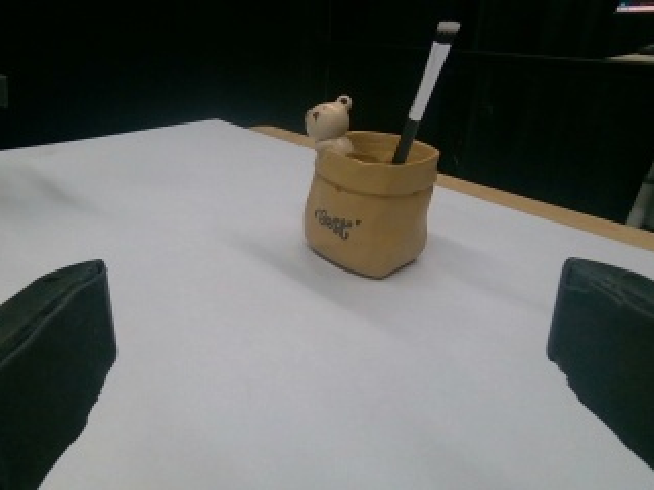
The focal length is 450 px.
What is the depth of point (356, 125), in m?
1.59
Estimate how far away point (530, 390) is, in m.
0.21
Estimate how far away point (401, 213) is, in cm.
27.0
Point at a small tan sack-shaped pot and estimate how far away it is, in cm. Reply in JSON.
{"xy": [370, 194], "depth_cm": 26.3}
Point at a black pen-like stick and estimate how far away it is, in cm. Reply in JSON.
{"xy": [448, 27], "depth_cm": 20.0}
